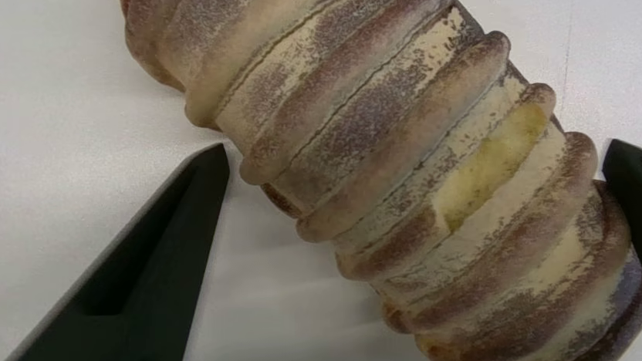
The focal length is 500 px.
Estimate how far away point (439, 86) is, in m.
0.101
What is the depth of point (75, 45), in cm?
13.3
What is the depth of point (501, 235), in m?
0.105
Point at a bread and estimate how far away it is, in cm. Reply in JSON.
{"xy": [300, 20], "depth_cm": 9.8}
